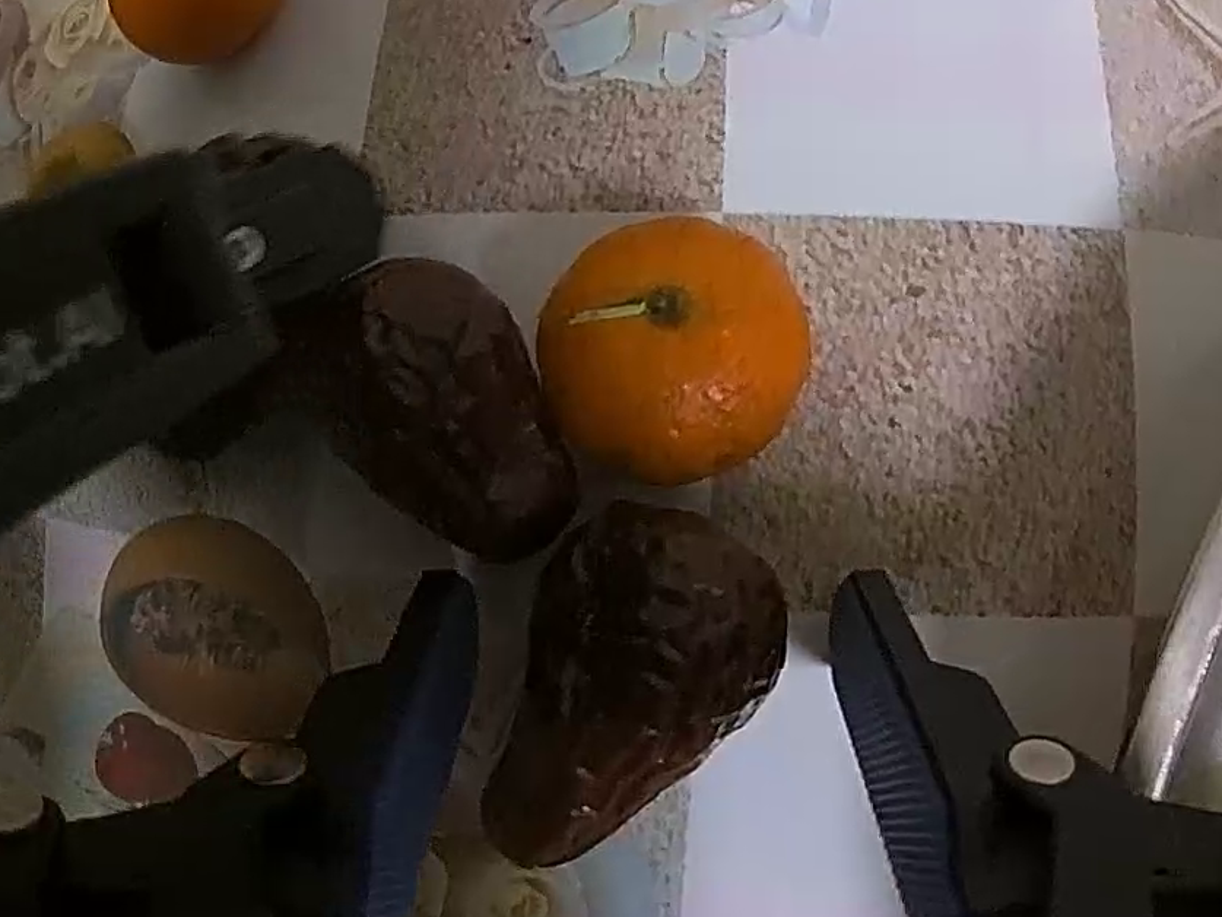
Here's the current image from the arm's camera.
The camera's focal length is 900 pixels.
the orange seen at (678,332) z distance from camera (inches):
4
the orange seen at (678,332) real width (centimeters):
3
